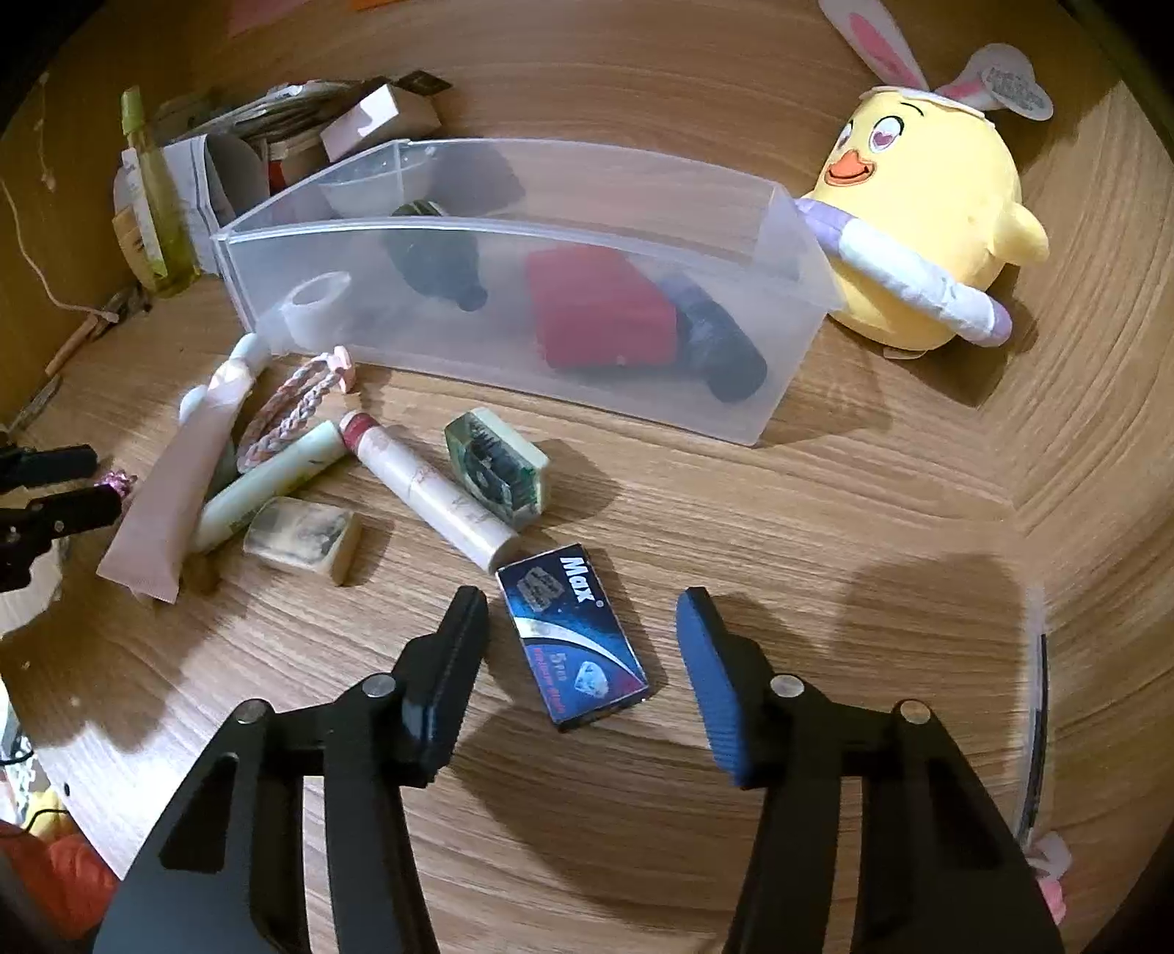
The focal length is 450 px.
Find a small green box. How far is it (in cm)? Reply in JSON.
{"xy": [500, 467], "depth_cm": 13.3}
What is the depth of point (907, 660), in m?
0.119
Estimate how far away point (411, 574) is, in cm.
13.3
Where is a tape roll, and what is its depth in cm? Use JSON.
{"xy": [316, 301], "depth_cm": 16.1}
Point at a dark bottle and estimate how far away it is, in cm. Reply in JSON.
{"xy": [434, 257], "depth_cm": 13.4}
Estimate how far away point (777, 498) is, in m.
0.158
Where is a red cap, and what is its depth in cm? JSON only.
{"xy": [356, 429], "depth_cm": 14.9}
